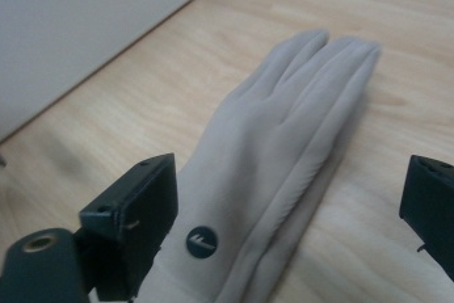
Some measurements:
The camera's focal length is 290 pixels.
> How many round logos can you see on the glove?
Just one.
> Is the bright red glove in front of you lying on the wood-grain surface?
The glove lying on the wood-grain surface is grey, not bright red.
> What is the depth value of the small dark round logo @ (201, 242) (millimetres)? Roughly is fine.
142
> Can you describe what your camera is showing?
A grey fabric glove with a round dark logo lies on a light wood-grain surface between black gripper fingers, with a pale flat surface in the upper left corner.
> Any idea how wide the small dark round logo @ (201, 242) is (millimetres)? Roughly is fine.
15
